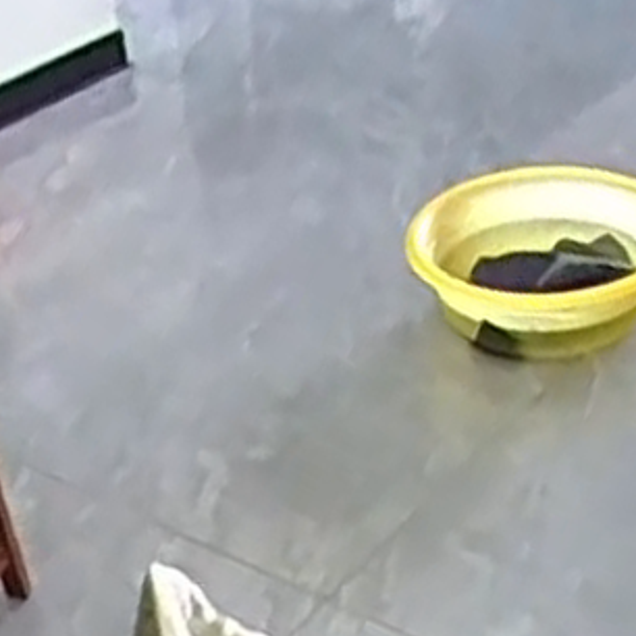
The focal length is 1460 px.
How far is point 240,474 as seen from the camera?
1365mm

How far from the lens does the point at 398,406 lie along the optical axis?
1.436m

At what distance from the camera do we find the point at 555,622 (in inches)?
45.40

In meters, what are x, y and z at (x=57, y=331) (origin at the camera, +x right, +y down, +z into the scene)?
(-0.288, 0.017, 1.659)

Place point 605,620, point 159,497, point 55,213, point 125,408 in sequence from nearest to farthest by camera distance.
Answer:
point 605,620 < point 159,497 < point 125,408 < point 55,213

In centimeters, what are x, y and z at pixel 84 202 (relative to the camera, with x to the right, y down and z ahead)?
(-28.6, -14.0, 185.0)

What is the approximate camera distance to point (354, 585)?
1.219 meters

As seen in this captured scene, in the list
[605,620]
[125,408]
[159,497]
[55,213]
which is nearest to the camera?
[605,620]

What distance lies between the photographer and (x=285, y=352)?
1566mm

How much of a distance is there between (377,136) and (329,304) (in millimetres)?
387

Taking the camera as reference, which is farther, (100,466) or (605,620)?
(100,466)

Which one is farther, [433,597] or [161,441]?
[161,441]

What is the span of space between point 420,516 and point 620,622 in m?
0.217

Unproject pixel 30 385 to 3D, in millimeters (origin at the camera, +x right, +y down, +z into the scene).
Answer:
(-326, 78, 1695)

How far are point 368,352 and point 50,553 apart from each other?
1.431 ft

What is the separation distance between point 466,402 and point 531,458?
0.114 metres

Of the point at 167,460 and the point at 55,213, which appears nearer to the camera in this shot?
the point at 167,460

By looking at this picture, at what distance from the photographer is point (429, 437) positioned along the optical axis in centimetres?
139.6

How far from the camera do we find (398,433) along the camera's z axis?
140.3 cm

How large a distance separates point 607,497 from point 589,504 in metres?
0.019

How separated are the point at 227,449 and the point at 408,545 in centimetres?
23.3

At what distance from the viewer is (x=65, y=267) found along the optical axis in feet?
5.384

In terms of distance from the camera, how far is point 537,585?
119.1cm
